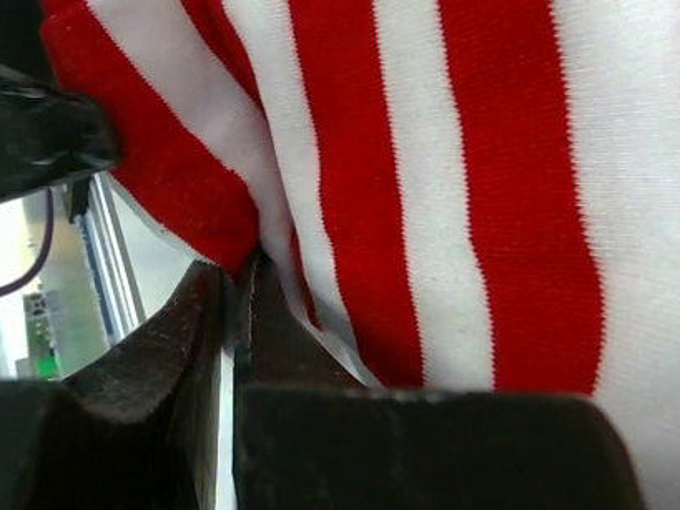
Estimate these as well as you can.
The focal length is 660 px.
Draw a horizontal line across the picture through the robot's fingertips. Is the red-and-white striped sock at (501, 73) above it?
Yes.
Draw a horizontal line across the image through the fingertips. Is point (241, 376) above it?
No.
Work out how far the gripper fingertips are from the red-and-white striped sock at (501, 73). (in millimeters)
86 mm.
